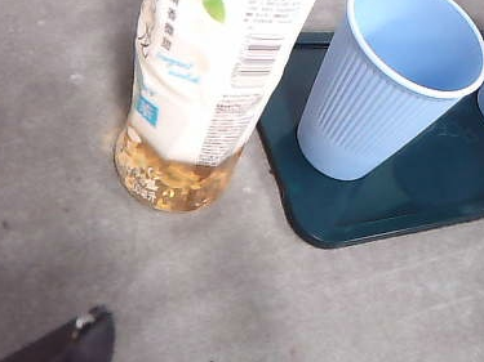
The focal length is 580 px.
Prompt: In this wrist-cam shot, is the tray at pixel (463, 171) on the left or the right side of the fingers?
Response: I'd say right.

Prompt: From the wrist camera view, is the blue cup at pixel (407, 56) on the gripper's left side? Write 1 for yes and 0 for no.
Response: 0

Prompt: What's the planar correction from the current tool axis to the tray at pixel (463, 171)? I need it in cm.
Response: It's 10.5 centimeters right and 7.8 centimeters down.

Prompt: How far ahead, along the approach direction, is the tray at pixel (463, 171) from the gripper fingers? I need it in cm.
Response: It's 30.8 centimeters.

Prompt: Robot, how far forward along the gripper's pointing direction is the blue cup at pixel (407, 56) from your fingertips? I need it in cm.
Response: That'd be 26.9 centimeters.

